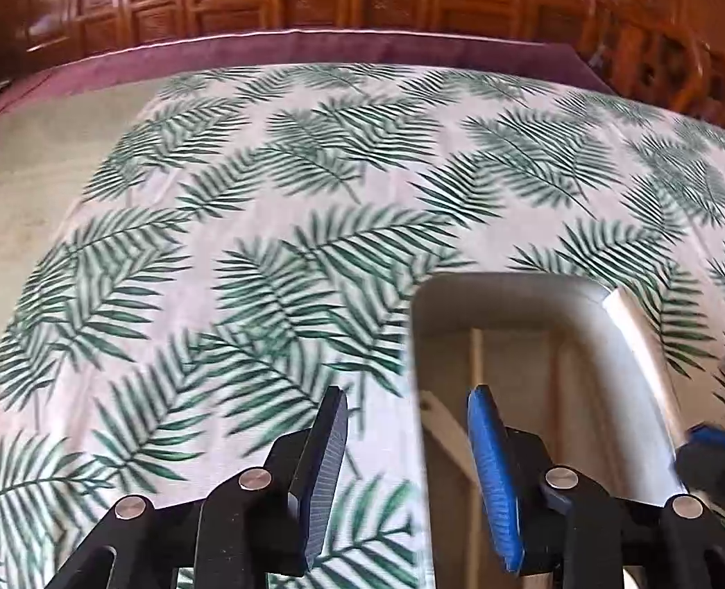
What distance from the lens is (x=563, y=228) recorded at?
1.046 ft

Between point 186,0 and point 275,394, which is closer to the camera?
point 275,394

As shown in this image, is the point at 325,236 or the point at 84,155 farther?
the point at 84,155

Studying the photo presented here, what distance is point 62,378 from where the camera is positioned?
0.743 feet

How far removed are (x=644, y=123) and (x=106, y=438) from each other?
2.273ft

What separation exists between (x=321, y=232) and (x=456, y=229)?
3.98 inches

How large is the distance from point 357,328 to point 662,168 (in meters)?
0.422

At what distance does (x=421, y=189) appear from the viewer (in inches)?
13.55

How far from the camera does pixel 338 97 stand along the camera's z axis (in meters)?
0.454

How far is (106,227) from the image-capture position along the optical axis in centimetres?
31.6

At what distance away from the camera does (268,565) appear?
6.5 centimetres

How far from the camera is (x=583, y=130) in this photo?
44.0 cm

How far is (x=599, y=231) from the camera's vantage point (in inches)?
12.60

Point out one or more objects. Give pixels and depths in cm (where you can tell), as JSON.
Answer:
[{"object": "white spoon", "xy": [445, 431], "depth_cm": 20.4}, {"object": "grey metal tray", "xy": [640, 347]}]

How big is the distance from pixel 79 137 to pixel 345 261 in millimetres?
410

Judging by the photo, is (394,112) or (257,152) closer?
(257,152)

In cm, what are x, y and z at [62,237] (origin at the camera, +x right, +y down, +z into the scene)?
(-26.8, -4.9, 30.8)

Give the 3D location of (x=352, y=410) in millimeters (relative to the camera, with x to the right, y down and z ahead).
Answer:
(-6, 62, 223)
